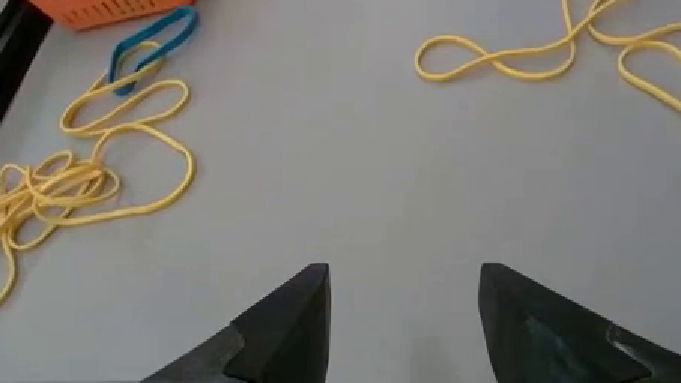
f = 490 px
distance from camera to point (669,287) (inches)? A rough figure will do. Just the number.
7
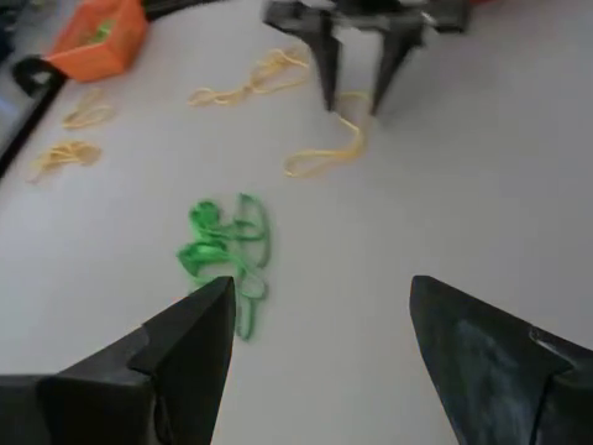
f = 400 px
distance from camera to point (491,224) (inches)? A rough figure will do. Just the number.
12
